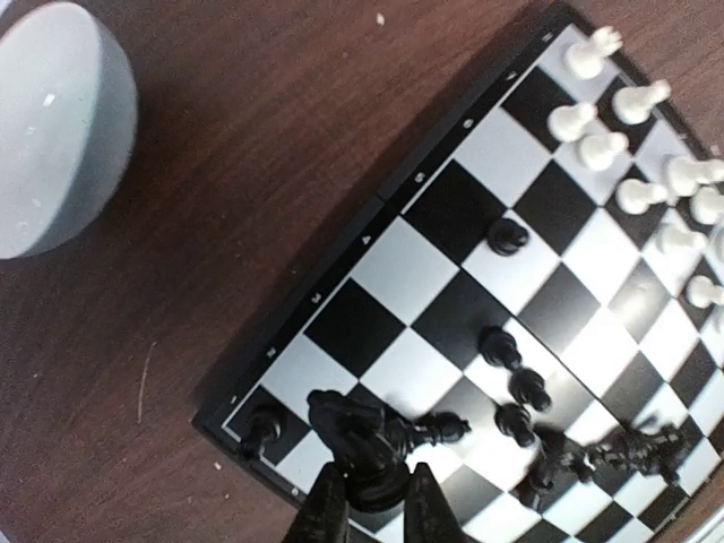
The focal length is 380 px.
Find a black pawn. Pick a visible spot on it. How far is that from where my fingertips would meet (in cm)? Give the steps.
Where the fingertips would meet: at (376, 480), depth ~ 9.3 cm
Black pawn: at (509, 236), depth ~ 14.3 cm
Ahead = object depth - fingertip depth = 14.3 - 9.3 = 5.0 cm
Right of the fingertips ~ 5.3 cm
Down from the fingertips ~ -7.1 cm
Straight-line distance = sqrt(ahead**2 + right**2 + down**2) = sqrt(5.0**2 + 5.3**2 + (-7.1)**2) = 10.2 cm
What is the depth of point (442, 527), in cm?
6.2
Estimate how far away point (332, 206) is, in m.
0.17
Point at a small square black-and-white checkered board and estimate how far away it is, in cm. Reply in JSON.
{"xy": [600, 317], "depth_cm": 15.1}
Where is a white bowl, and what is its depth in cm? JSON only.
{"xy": [69, 98], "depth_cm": 10.2}
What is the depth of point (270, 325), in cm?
16.1
